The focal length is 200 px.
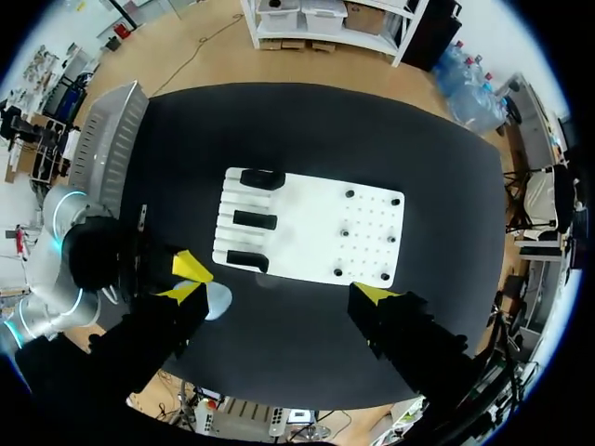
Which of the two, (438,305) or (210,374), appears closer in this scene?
(438,305)

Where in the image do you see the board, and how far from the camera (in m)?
(316,232), 0.288 m

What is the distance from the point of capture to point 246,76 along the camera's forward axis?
1149 mm

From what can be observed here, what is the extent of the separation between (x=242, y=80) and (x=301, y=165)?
4.230ft

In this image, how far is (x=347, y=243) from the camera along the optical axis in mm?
284

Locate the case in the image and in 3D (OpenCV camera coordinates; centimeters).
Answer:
(216, 299), at (-5.9, 7.1, 15.0)

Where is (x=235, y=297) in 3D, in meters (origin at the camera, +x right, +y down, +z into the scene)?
(-0.082, 0.134, 0.299)

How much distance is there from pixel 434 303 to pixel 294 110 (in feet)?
1.458

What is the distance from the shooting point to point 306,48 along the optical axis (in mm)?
1127

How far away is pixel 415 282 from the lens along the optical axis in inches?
10.78

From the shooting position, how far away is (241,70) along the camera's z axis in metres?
1.158

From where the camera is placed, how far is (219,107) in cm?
32.2

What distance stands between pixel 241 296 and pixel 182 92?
0.446 metres

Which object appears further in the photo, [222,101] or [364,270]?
[222,101]

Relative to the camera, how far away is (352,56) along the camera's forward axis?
1090mm

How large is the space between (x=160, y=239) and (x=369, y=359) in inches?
17.82

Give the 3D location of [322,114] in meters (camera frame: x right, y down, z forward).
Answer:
(0.063, -0.178, 0.305)

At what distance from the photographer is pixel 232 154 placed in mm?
313

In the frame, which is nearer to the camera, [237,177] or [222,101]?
[237,177]
